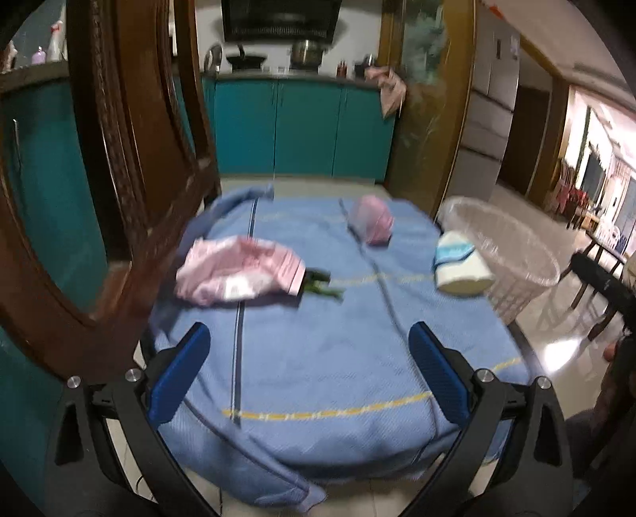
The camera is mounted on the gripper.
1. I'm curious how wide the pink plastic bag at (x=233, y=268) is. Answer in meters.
0.067
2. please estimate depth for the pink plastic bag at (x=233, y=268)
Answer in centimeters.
25.6
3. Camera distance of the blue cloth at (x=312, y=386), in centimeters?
18.8
